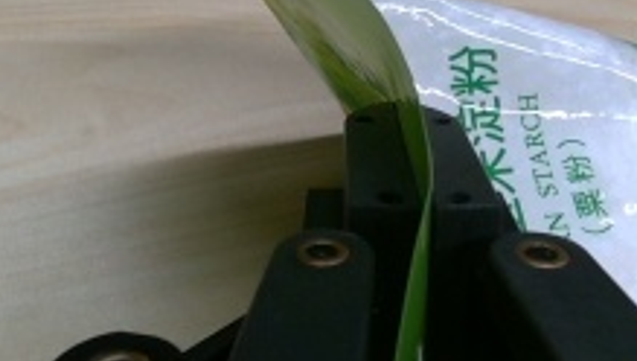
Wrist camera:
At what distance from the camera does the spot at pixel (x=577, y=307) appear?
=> It's 6.6 centimetres away.
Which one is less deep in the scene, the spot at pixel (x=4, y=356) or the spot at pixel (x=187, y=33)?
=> It's the spot at pixel (x=4, y=356).
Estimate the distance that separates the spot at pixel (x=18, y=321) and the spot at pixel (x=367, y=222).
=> My estimate is 11.2 centimetres.
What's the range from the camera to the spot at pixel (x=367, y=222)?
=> That's 8.8 centimetres.
